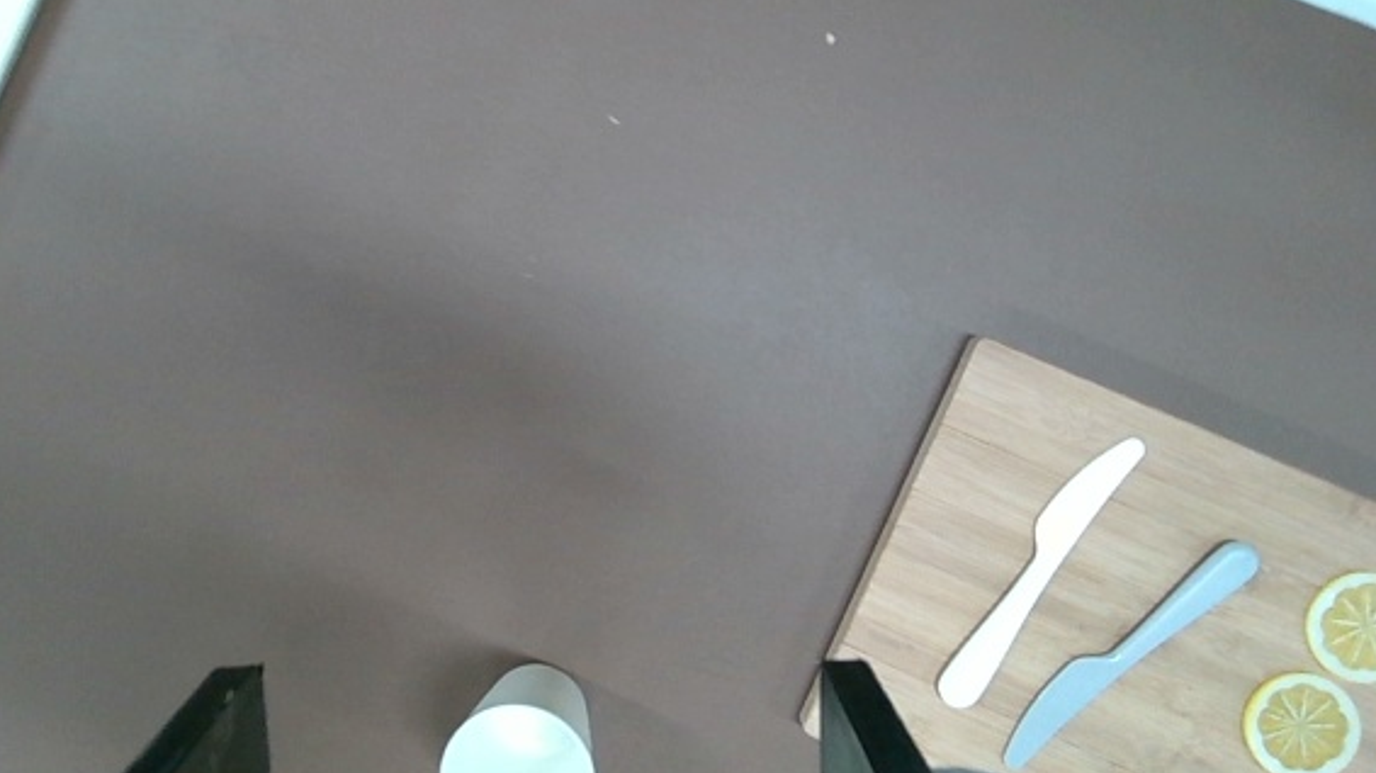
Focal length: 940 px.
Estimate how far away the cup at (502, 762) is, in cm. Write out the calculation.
True span ≈ 7.8 cm
Opposite edges: (441, 762), (591, 762)
Span in the image = 591 − 441 = 150 px
Distance = focal length × true span ÷ span in the image = 940 × 7.8 ÷ 150 = 48.9 cm
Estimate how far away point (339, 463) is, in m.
0.538
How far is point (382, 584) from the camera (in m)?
0.540
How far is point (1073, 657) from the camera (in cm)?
50.5
